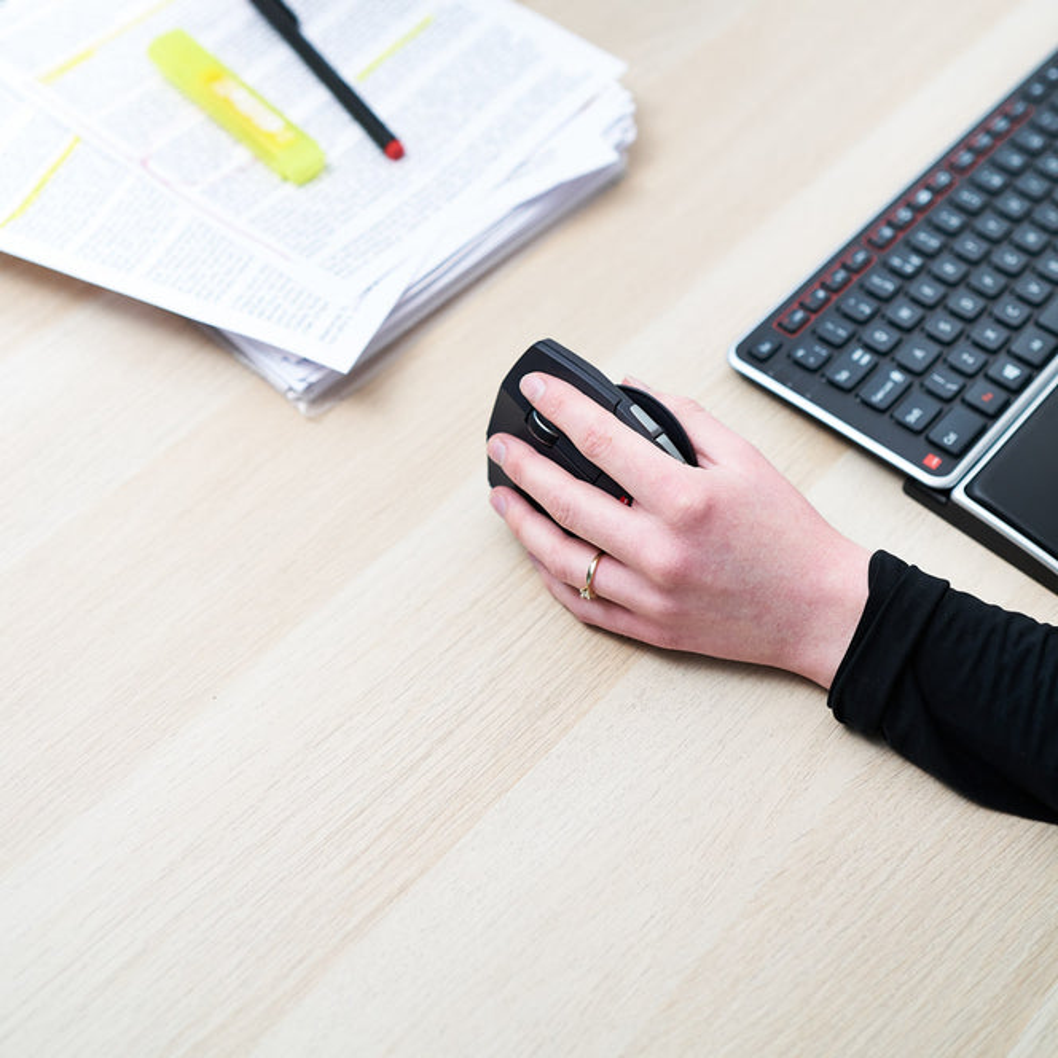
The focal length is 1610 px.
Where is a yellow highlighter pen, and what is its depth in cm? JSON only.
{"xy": [238, 107], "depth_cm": 84.0}
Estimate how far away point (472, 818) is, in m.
0.670
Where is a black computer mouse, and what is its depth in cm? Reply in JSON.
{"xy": [601, 394], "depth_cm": 70.1}
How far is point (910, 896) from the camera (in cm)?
65.7
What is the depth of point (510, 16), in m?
0.913
